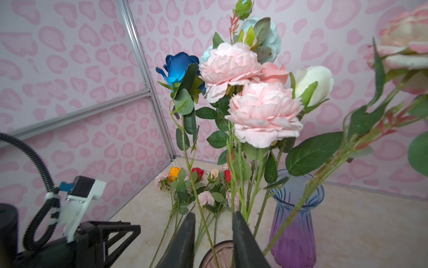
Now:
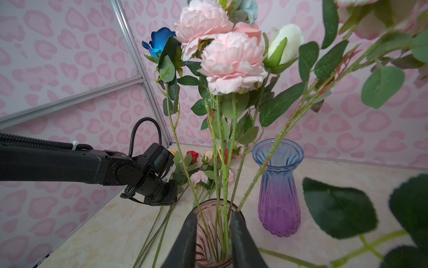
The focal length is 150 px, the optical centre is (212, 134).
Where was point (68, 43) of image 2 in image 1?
[79, 58]
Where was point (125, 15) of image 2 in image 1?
[136, 31]
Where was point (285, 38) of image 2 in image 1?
[316, 82]
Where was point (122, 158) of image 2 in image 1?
moved
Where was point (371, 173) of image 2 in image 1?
[387, 204]
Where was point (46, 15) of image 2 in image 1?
[60, 31]
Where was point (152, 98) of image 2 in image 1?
[158, 111]
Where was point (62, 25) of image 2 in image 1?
[75, 40]
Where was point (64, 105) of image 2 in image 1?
[72, 120]
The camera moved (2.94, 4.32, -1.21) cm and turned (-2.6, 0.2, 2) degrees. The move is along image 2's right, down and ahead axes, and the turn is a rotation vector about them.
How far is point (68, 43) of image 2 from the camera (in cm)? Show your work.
In image 1: (79, 58)
Lens distortion: small, but non-square pixels can throw off triangulation
Depth by eye ≈ 56.7 cm
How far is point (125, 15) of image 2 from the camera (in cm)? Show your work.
In image 1: (136, 31)
Lens distortion: small, but non-square pixels can throw off triangulation
Depth by eye ≈ 70.3 cm
